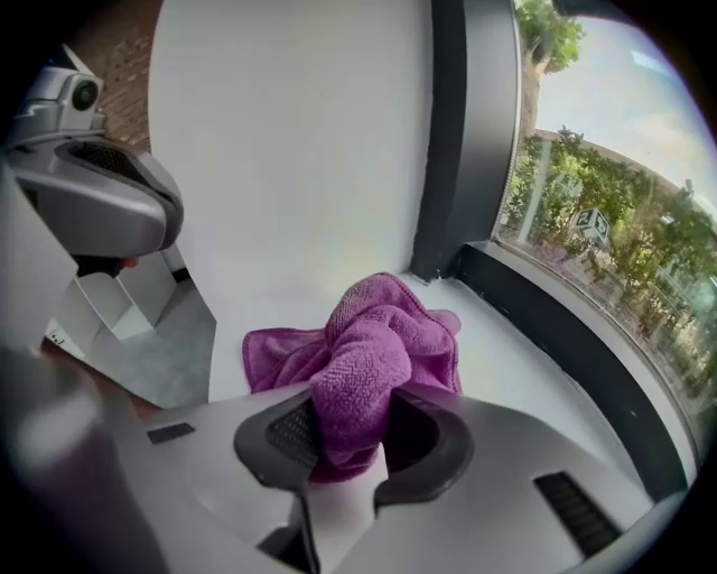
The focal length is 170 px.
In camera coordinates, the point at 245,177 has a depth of 10cm.
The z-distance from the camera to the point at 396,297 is 12cm.
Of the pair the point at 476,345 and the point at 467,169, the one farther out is the point at 476,345.
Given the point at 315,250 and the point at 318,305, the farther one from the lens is the point at 318,305.
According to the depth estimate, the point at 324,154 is 11cm from the camera.
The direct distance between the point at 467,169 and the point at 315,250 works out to 16cm.
